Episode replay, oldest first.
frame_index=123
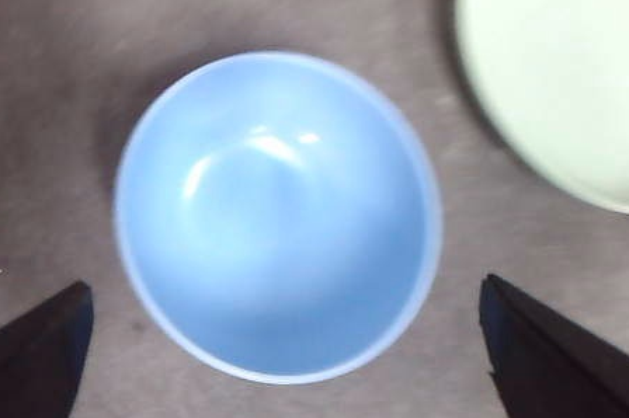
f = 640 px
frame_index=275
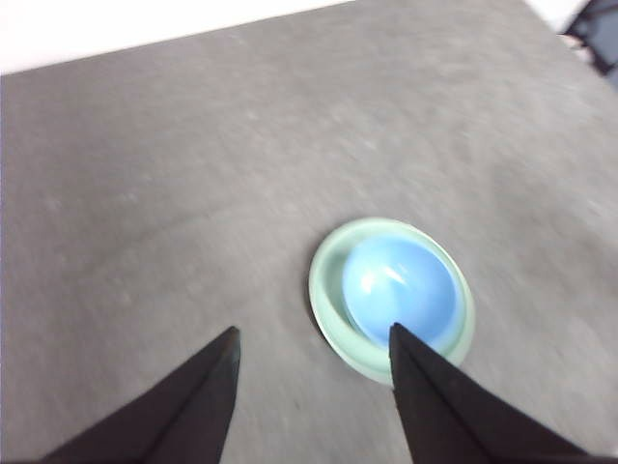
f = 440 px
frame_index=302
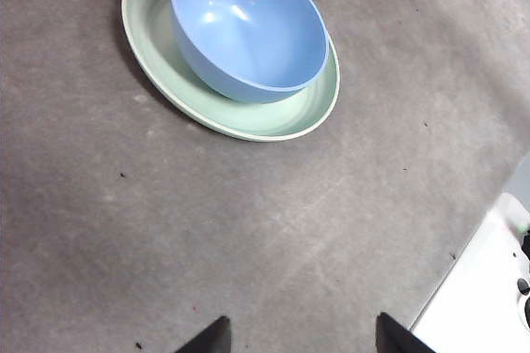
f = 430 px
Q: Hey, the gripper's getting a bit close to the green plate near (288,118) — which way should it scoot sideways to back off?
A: right
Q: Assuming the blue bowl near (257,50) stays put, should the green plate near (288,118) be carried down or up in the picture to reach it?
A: up
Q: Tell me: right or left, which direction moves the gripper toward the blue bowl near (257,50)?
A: left
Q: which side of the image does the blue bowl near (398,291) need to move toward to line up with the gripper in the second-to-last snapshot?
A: left
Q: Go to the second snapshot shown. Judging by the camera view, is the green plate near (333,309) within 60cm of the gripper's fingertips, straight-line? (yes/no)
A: yes
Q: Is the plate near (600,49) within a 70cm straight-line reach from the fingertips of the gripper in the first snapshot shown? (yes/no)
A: yes
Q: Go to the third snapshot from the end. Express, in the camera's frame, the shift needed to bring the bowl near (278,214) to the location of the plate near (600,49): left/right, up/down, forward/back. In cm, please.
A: right by 19.9cm, up by 9.3cm, forward by 9.1cm
